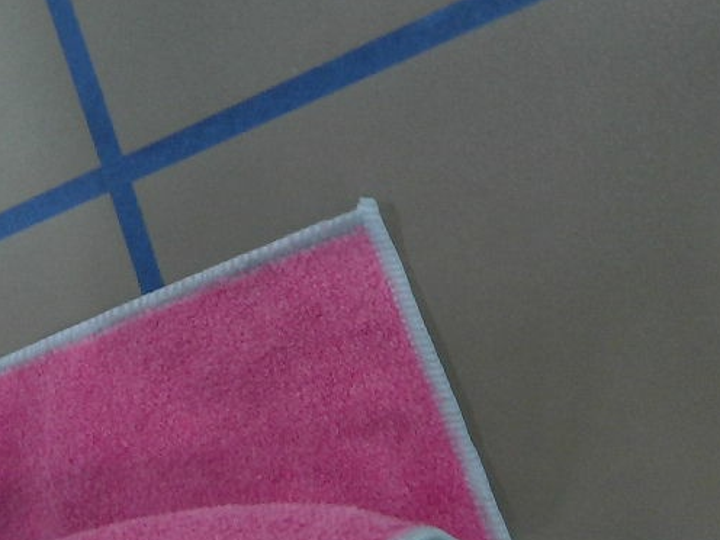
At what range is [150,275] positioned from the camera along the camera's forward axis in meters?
0.246

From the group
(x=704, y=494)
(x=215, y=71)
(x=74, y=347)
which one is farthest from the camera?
(x=74, y=347)

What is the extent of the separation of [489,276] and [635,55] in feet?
0.253

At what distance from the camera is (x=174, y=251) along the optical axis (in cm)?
24.3

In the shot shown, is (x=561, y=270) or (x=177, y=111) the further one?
(x=177, y=111)

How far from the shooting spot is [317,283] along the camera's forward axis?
8.99 inches

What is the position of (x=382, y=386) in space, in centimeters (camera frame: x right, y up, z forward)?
(0.7, -3.9, 22.4)

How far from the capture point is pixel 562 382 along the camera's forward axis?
21.2 centimetres

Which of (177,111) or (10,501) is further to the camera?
(10,501)

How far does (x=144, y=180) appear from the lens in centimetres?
24.4

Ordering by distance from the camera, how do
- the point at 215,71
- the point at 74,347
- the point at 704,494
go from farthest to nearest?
1. the point at 74,347
2. the point at 215,71
3. the point at 704,494

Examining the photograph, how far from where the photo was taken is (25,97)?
255mm

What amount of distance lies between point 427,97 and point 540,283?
69 millimetres

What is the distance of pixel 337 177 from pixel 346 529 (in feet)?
0.369

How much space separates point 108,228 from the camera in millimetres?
250

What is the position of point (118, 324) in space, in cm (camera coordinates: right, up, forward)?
(-9.2, -2.1, 24.9)

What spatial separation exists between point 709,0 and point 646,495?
14.6cm

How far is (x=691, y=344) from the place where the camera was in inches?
7.94

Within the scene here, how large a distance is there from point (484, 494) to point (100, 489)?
0.146 metres

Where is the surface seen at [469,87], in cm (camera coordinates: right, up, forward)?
(3.4, 5.7, 21.3)

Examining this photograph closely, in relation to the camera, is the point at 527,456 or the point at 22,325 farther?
the point at 22,325

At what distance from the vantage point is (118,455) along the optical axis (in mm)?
252

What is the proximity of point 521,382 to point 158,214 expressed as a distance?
14.0 cm
